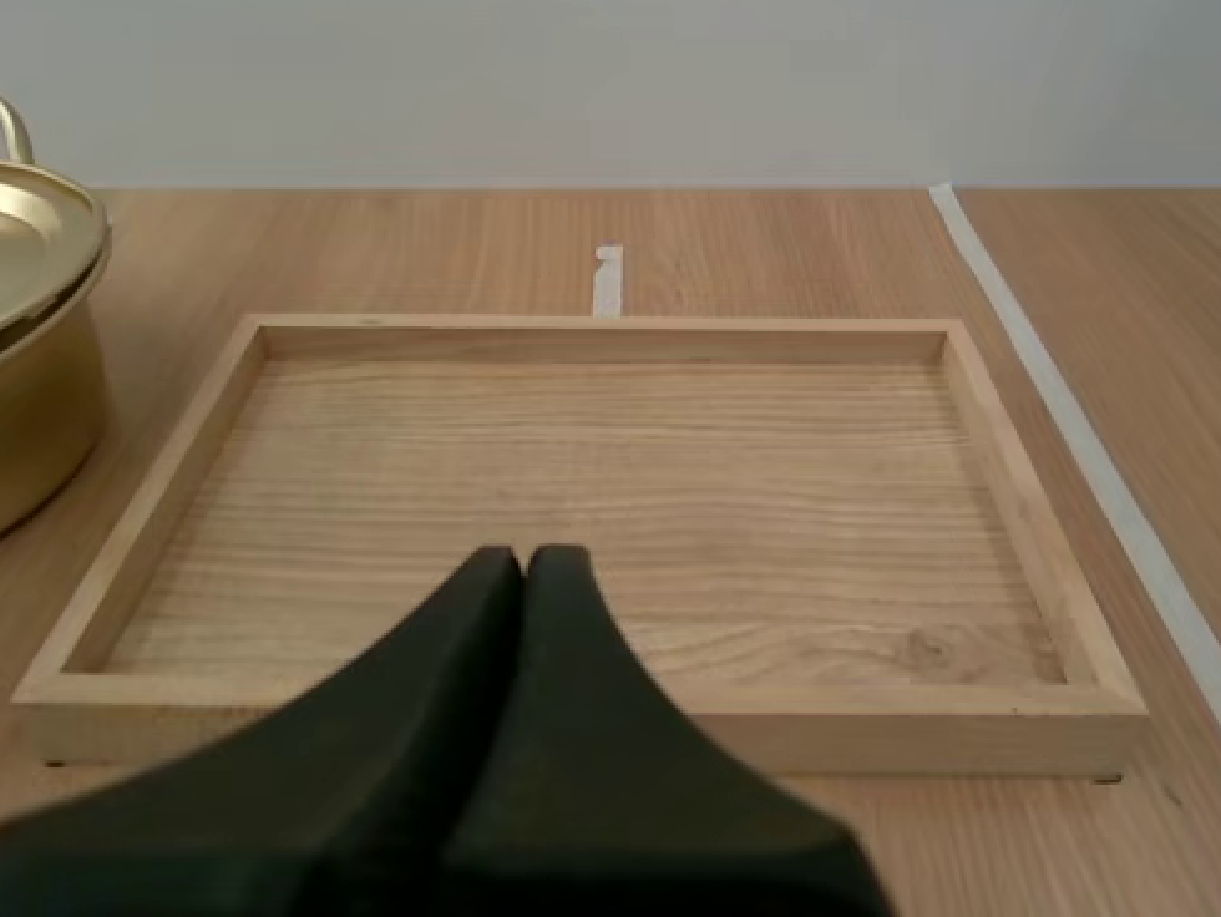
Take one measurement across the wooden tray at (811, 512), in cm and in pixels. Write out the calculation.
Actual size ≈ 25.8 cm
Edge pixels: (110, 536), (1070, 550)
Size in the image = √((1070 - 110)² + (550 - 536)²) = 960 px
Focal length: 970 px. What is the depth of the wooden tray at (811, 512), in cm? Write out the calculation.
Depth = focal length × actual size / size in the image = 970 × 25.8 / 960 = 26.1 cm
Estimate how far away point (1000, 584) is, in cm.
26.6
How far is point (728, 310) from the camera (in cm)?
39.2
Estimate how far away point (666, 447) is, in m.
0.312
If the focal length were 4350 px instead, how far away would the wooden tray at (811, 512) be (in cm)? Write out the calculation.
Depth = focal length × actual size / size in the image = 4350 × 25.8 / 960 = 116.9 cm
